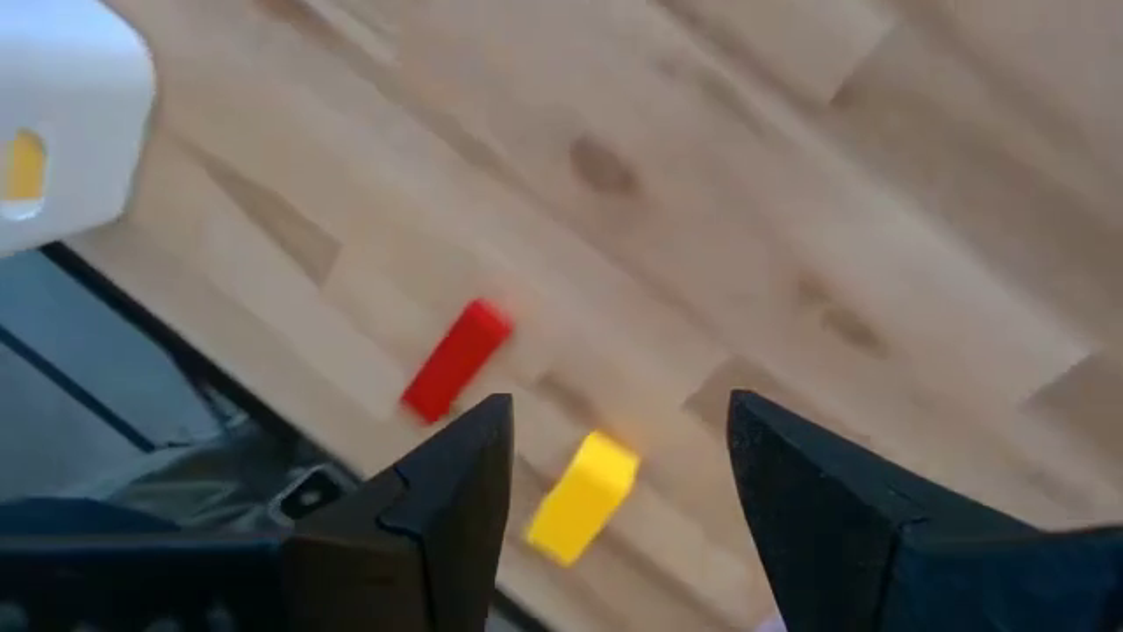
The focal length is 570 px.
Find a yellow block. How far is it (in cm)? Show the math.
Location: (586, 497)
Edges: (548, 554), (620, 445)
Apparent size = √((620 - 548)² + (554 - 445)²) = 131 px
Physical size ≈ 6.9 cm
Depth = focal length · physical size / apparent size = 570 · 6.9 / 131 = 30.0 cm
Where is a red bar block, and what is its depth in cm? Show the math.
Location: (481, 330)
Edges: (439, 346), (474, 375)
Apparent size = √((474 - 439)² + (375 - 346)²) = 45 px
Physical size ≈ 2.3 cm
Depth = focal length · physical size / apparent size = 570 · 2.3 / 45 = 29.1 cm
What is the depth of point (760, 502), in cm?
9.0
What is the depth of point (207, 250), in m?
0.327
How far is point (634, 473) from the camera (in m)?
0.302
